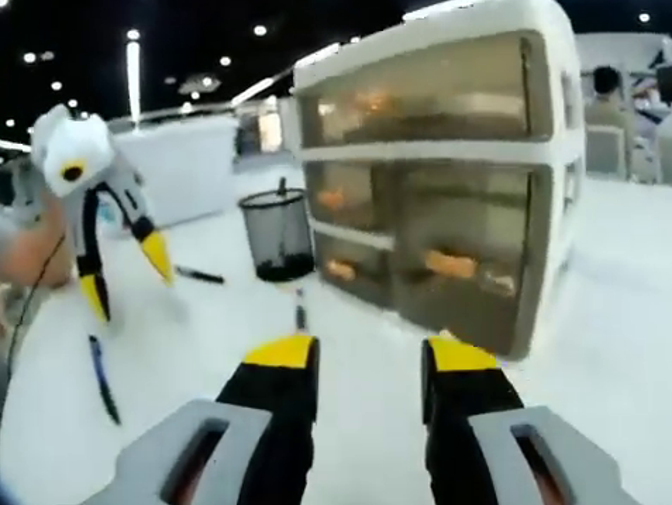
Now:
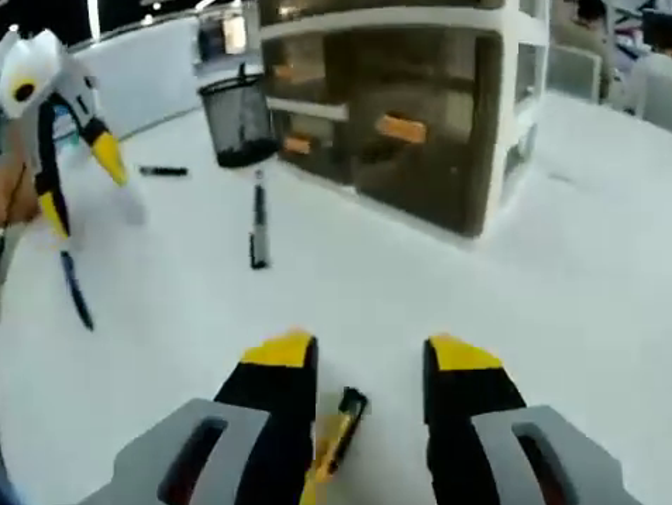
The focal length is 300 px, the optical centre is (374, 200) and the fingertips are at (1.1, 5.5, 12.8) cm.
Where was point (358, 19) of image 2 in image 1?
[404, 150]
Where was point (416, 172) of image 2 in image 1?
[463, 302]
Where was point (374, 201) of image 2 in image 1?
[418, 327]
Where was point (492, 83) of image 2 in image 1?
[542, 216]
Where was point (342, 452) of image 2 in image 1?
out of view
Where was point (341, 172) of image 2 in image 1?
[384, 297]
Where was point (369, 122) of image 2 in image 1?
[415, 250]
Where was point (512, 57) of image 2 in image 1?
[559, 183]
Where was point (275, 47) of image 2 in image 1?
[318, 168]
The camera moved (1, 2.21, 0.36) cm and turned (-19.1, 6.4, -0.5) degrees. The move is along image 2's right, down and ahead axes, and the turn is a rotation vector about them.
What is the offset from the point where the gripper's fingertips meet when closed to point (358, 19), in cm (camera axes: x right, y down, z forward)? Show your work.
Match in image 1: (404, 150)
Lens distortion: too large to triangulate
Depth by eye ≈ 16.6 cm
Right of the camera ≈ -1.0 cm
Down from the camera ≈ -11.6 cm
Offset = (right, down, depth) − fingertips = (-1.0, -11.6, 16.6) − (1.1, 5.5, 12.8) = (-2.1, -17.1, 3.8) cm
If I closed now, would that point be between the fingertips? no
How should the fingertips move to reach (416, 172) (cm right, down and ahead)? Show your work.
Match in image 1: (463, 302)
Lens distortion: too large to triangulate
Depth by eye ≈ 19.7 cm
Right of the camera = (x − centre x) × depth / focal length = (416 − 374) × 19.7 / 300 = 2.8 cm
Down from the camera = (y − centre y) × depth / focal length = (172 − 200) × 19.7 / 300 = -1.8 cm
Offset = (right, down, depth) − fingertips = (2.8, -1.8, 19.7) − (1.1, 5.5, 12.8) = (1.7, -7.3, 6.9) cm
If I closed now, would that point be between the fingertips? no
